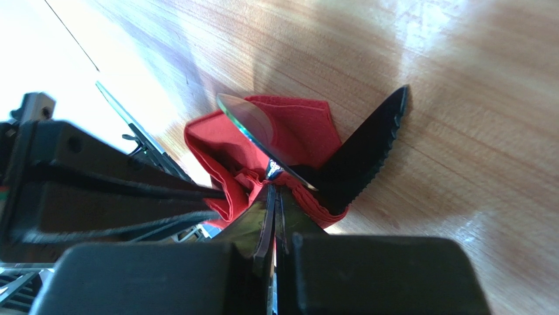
How long would a straight line from the black serrated knife @ x=367, y=152 to point x=538, y=291 be? (in inches) Answer in JSON.

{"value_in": 2.0}

What depth does the camera see the shiny spoon @ x=249, y=123 at? (in inches) Answer in JSON.

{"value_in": 4.0}

From where the camera stands, is point x=156, y=185 or the black serrated knife @ x=367, y=152 closer? Answer in JSON.

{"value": "black serrated knife @ x=367, y=152"}

Estimate the real-world distance between the shiny spoon @ x=249, y=123 and point x=156, y=185. (in inches) Answer in JSON.

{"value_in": 3.3}

For this image, determine the depth of point x=355, y=40. (in inches) Answer in JSON.

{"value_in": 2.5}

What's the distance between point x=71, y=109 and point x=251, y=18? (in inches) Answer in JSON.

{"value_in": 30.5}

Calculate the distance from point x=349, y=224 to point x=532, y=33. (in inches) Answer in JSON.

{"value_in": 3.7}

So is point x=532, y=33 further from the camera than 0.8 inches, would you say? Answer in JSON.

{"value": true}

